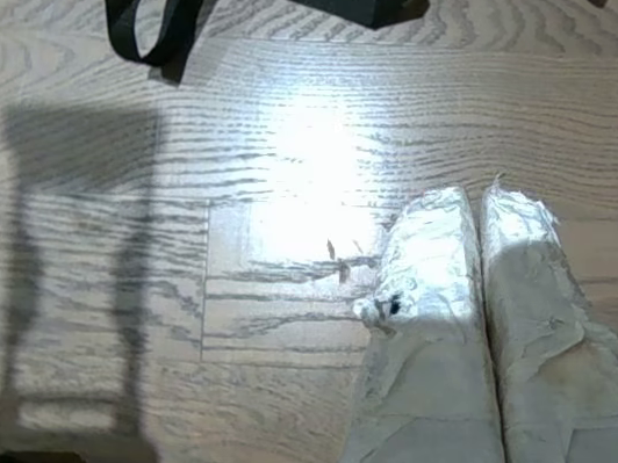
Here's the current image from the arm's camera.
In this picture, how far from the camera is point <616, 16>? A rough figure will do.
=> 569 millimetres.
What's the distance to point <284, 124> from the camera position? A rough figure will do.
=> 606 millimetres.
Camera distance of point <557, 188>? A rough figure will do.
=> 566 millimetres.
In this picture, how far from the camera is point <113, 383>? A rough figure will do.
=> 613 millimetres.
